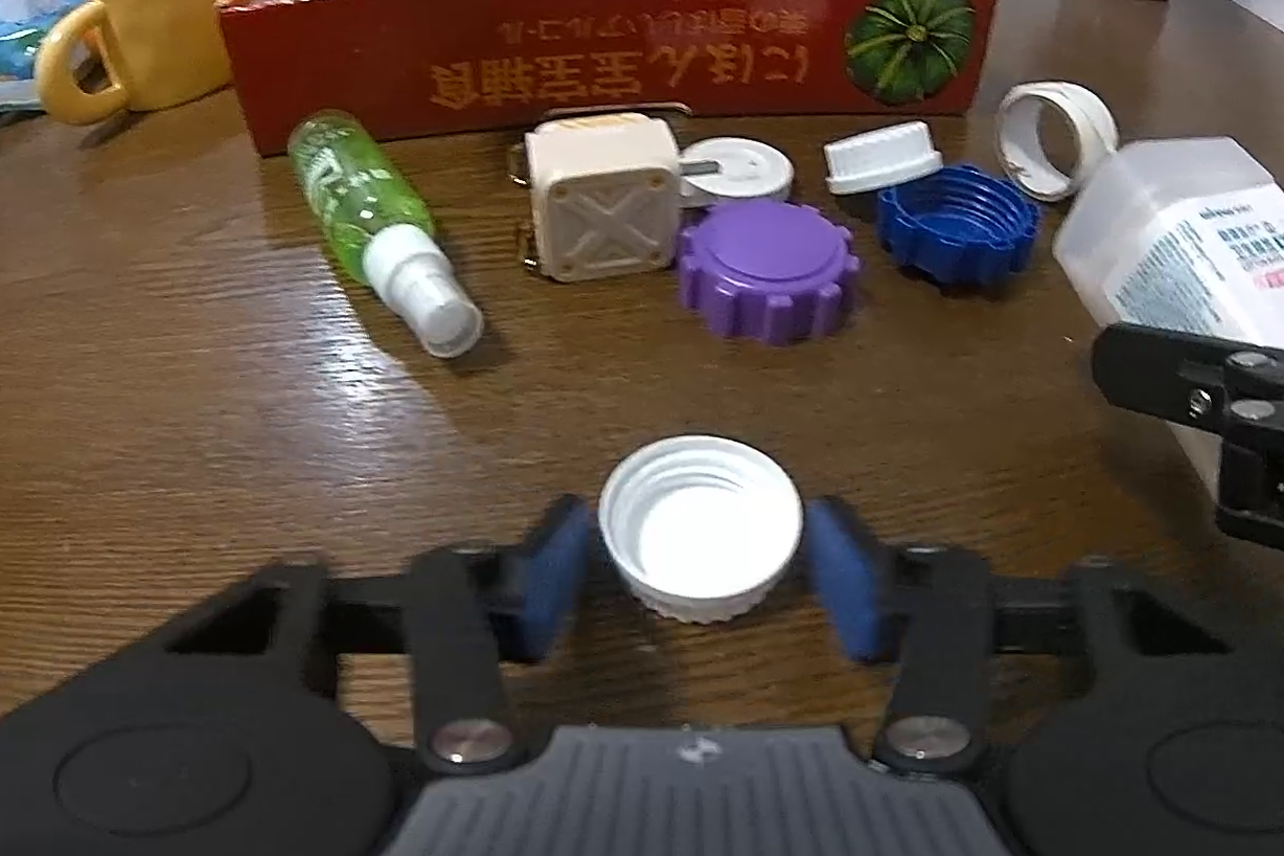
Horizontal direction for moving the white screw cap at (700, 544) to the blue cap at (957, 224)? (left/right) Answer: Right
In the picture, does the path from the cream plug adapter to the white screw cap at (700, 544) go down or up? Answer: Down
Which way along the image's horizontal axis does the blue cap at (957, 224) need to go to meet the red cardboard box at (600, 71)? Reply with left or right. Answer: Left
